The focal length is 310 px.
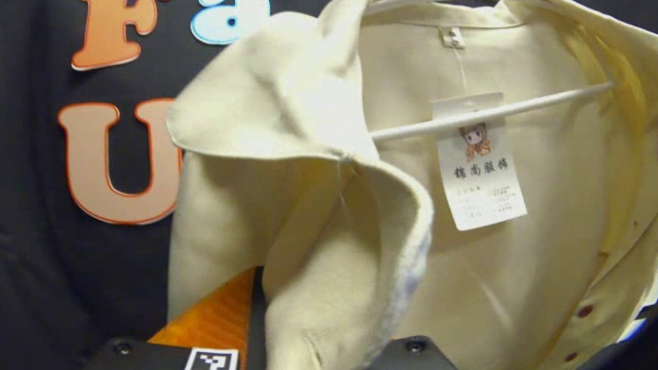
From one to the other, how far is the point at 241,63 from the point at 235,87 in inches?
0.70

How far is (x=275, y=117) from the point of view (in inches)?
4.84

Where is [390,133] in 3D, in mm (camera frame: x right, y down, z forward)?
(34, -31, 162)

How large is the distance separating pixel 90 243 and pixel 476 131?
0.741m

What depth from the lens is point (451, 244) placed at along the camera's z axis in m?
0.180

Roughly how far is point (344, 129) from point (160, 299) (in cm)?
68.1

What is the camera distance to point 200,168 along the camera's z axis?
0.522 ft

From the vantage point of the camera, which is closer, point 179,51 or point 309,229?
point 309,229

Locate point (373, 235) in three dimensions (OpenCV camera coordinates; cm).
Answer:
(1.7, 2.2, 11.2)

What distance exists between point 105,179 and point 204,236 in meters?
0.555

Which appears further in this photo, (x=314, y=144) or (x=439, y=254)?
(x=439, y=254)

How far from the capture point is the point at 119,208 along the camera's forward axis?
54.3cm

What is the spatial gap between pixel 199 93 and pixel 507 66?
0.199m

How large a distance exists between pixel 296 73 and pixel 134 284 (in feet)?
2.237

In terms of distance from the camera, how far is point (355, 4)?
150 millimetres

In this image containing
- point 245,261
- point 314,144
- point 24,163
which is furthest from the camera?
point 24,163

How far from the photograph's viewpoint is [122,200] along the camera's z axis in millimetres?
545

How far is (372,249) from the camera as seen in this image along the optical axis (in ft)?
0.359

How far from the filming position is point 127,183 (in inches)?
21.75

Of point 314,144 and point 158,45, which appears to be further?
point 158,45

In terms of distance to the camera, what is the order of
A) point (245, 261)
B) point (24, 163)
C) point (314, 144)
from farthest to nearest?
point (24, 163), point (245, 261), point (314, 144)

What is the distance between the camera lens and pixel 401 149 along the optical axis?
17.3 centimetres

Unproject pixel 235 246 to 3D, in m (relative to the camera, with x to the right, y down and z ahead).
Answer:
(-0.049, 0.040, 0.158)
